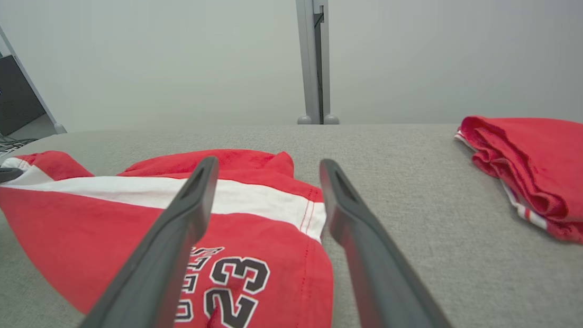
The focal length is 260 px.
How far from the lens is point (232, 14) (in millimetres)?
573

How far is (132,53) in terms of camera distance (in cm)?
68.0

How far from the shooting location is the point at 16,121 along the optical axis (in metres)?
1.650

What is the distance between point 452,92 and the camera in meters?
0.584

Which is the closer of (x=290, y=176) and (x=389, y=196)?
(x=389, y=196)

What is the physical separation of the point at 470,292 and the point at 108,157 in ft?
1.495

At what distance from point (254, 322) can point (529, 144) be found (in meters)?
0.281

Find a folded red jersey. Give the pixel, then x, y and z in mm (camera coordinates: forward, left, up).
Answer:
(553, 175), at (215, -212, -9)

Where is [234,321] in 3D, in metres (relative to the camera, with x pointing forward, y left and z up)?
(0.127, 0.028, -0.077)

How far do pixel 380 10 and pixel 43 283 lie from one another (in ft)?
2.150

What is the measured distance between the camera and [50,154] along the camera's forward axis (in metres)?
0.224

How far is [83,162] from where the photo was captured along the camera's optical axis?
372mm

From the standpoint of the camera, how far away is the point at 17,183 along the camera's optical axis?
8.00 inches

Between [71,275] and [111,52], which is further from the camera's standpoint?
[111,52]

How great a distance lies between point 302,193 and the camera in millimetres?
241

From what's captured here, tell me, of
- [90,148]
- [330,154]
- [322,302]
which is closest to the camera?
[322,302]

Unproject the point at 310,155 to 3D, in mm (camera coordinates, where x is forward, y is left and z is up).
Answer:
(319, -23, 11)

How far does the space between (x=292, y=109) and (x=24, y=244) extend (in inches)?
22.97
